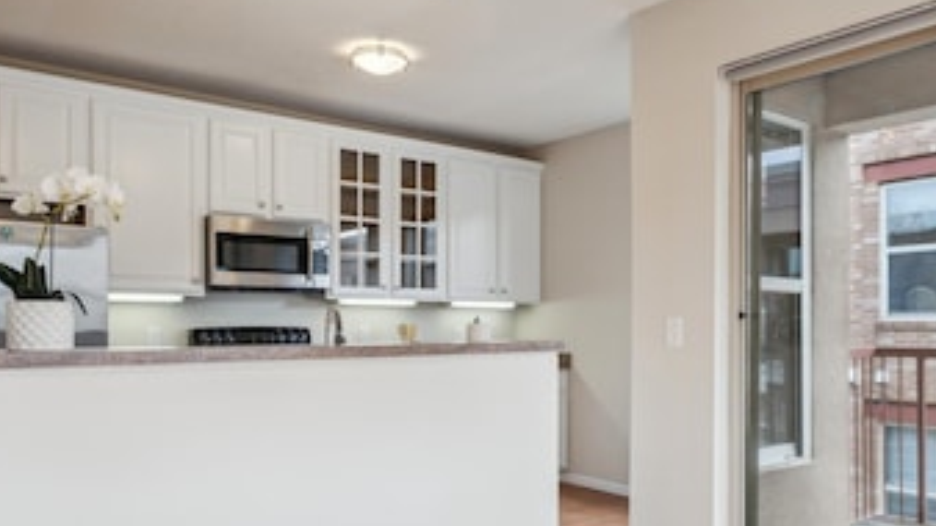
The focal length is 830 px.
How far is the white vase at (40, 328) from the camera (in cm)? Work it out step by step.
Endpoints: (5, 324), (75, 324)
Real span ~ 18.2 cm
Apparent span = 75 - 5 = 70 px
Distance from the camera = focal length * real span / apparent span = 830 * 18.2 / 70 = 215.8 cm
